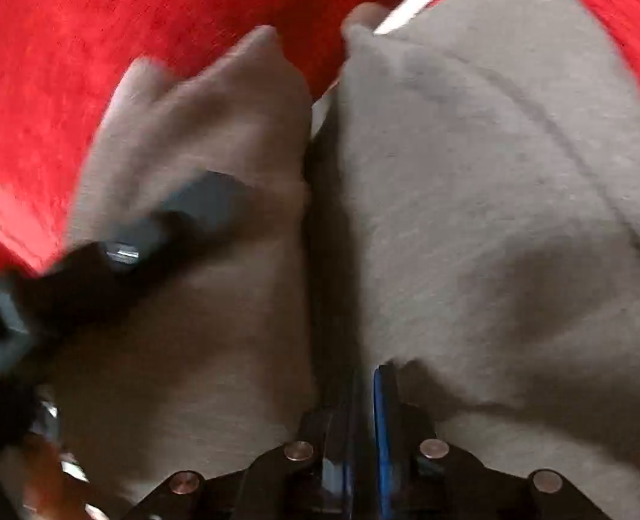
- Next, the distance between point (x=502, y=446) and point (x=394, y=124).
[A] 0.117 metres [B] 0.065 metres [C] 0.213 metres
- A
- Depth to point (x=542, y=124), please.
[A] 0.659 metres [B] 0.102 metres [C] 0.354 metres [D] 0.190 metres
- B
- Depth to point (x=180, y=500), please.
[A] 0.122 metres [B] 0.062 metres [C] 0.016 metres [D] 0.031 metres
- B
- Depth reading at point (x=431, y=482)?
[A] 0.067 metres [B] 0.095 metres
- A
- How far do you reckon point (x=483, y=38) is from point (x=542, y=124)?
[A] 0.030 metres [B] 0.108 metres [C] 0.057 metres
- C
- What is the true 3D distance from point (x=573, y=356) to point (x=180, y=500)?
[A] 0.016 metres [B] 0.030 metres [C] 0.106 metres [D] 0.056 metres
- C
- What's the camera depth reading for point (x=483, y=38)?
[A] 1.287 metres [B] 0.276 metres [C] 0.596 metres [D] 0.128 metres
- D
- How far is point (x=502, y=446) from where the picture was taken?
[A] 0.178 metres [B] 0.086 metres
- B
